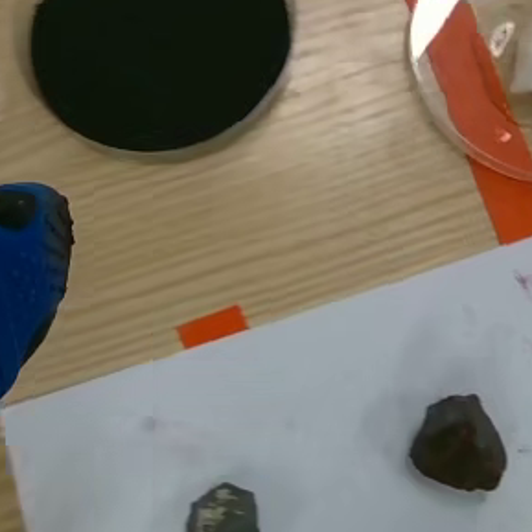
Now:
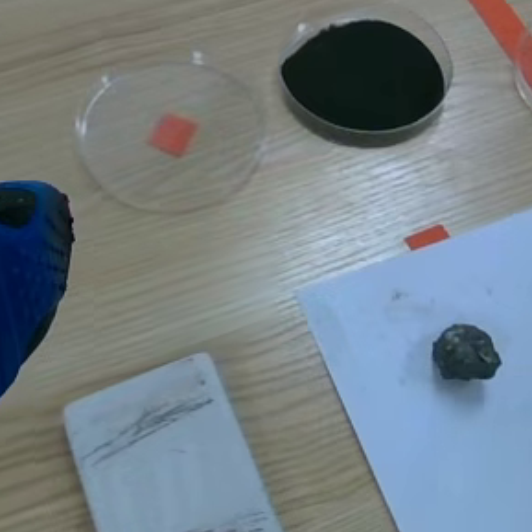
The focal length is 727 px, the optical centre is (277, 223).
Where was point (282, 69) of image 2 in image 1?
[36, 14]
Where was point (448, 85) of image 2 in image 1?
[296, 54]
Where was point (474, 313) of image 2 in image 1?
[260, 463]
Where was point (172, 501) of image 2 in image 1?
out of view
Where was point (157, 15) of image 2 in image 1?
out of view
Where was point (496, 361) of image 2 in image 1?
out of view
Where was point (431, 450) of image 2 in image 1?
out of view
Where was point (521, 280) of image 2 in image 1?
[346, 407]
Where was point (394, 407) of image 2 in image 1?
out of view
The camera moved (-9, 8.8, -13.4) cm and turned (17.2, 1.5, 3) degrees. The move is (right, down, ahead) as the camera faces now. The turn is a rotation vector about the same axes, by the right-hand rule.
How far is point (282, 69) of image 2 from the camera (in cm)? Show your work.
Match in image 1: (36, 14)
Lens distortion: small
With the camera's turn undone = (36, 14) rotated by (-17.2, -1.5, -3) degrees = (19, 250)
Shift in x = 19 - 282 = -263 px
Pixels from centre = 19 - 277 = -258 px
Depth = (focal length · move right - pixels from centre · move ahead) / shift = (727 · (-9) - (-258) · (-13.4)) / (-263) = (-6543 - 3457.2) / (-263) = -10000.2 / (-263) = 38.0 cm
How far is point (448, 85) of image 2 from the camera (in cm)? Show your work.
Match in image 1: (296, 54)
Lens distortion: small
With the camera's turn undone = (296, 54) rotated by (-17.2, -1.5, -3) degrees = (274, 275)
Shift in y = 275 - 85 = 190 px
Pixels from centre = 275 - 223 = 52 px
Depth = (focal length · move down - pixels from centre · move ahead) / shift = (727 · 8.8 - 52 · (-13.4)) / 190 = (6397.6 - (-696.8)) / 190 = 7094.4 / 190 = 37.3 cm
